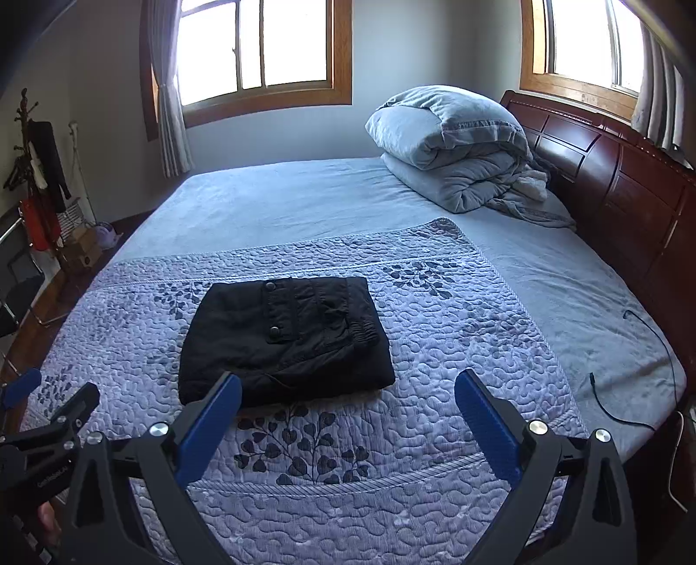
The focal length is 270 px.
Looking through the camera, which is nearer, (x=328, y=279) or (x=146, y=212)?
(x=328, y=279)

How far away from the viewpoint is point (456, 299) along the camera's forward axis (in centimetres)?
54.6

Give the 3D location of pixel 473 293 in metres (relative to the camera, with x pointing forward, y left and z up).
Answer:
(0.558, -0.283, 0.006)

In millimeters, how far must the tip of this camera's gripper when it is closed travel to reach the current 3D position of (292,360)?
245

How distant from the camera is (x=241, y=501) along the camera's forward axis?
0.861ft

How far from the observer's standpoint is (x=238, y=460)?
12.12 inches

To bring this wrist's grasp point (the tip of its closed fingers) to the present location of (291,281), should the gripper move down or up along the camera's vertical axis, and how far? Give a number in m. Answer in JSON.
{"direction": "up", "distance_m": 0.061}

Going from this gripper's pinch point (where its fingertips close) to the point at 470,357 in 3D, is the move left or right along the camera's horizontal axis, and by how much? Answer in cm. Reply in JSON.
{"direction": "right", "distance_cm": 21.4}

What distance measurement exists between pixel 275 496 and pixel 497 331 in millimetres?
485

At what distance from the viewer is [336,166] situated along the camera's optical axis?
131.1 cm

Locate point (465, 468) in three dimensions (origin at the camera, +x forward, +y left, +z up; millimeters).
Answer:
(300, -169, -248)

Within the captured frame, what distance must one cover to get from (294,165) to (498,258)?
1.16m

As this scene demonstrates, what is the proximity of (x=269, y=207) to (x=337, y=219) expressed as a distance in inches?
11.53

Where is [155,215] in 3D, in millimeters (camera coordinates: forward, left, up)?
(970, 900, 378)

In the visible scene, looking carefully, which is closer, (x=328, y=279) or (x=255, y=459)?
(x=255, y=459)

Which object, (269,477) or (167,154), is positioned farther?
(167,154)

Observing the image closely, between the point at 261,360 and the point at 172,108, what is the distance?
201.6cm

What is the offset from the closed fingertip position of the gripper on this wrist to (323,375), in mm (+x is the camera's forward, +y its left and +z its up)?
(218, 33, -69)

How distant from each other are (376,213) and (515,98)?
4.478 ft

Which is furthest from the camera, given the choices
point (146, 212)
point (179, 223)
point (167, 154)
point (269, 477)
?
point (146, 212)

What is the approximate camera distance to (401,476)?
0.30 meters

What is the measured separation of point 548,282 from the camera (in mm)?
581

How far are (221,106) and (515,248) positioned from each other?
2050mm

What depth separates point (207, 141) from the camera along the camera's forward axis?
157.9 centimetres

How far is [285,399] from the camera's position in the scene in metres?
0.36

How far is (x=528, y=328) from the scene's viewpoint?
470 millimetres

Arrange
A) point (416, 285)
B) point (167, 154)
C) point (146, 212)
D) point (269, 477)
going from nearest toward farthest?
point (269, 477), point (416, 285), point (167, 154), point (146, 212)
